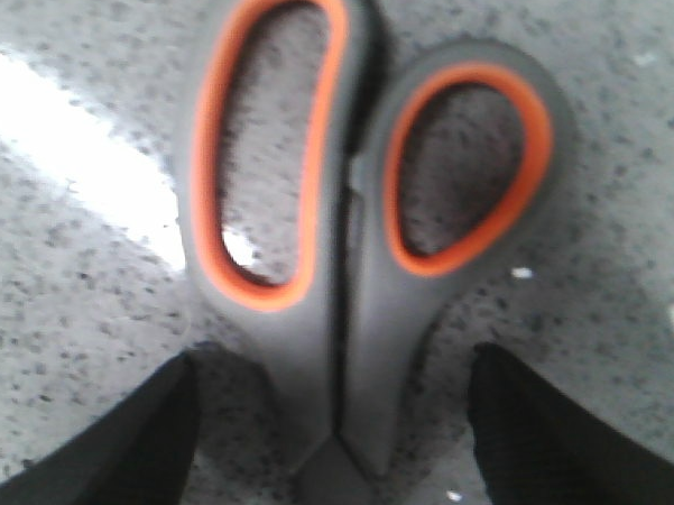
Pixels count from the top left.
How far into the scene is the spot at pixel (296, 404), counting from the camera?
5 inches
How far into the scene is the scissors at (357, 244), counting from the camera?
5 inches
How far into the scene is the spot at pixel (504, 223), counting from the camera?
4 inches
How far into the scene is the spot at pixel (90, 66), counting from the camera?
4 inches
